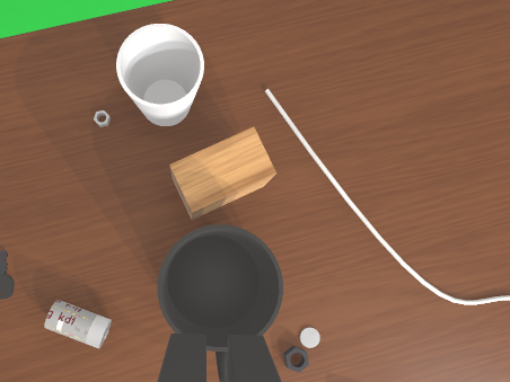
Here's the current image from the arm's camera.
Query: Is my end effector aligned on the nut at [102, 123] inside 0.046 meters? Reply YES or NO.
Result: NO
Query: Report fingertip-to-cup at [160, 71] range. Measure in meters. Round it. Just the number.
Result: 0.34
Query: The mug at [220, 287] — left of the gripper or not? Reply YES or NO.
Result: NO
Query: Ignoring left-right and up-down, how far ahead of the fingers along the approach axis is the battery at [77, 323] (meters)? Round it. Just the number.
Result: 0.24
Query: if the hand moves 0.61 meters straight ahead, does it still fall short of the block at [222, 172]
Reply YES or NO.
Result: NO
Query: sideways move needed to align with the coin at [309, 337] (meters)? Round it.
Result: right by 0.09
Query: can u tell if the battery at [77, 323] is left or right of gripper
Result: left
